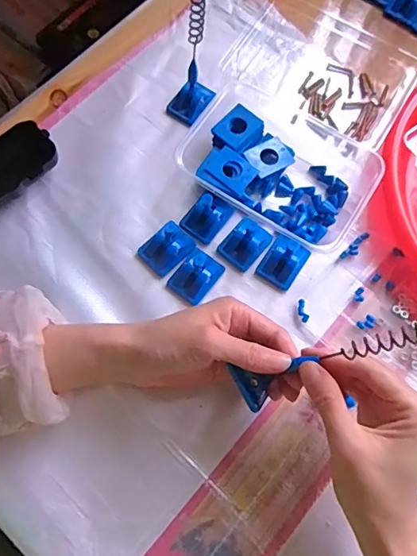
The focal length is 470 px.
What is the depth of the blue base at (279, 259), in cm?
41.5
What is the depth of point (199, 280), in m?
0.40
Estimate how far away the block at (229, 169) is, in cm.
43.1
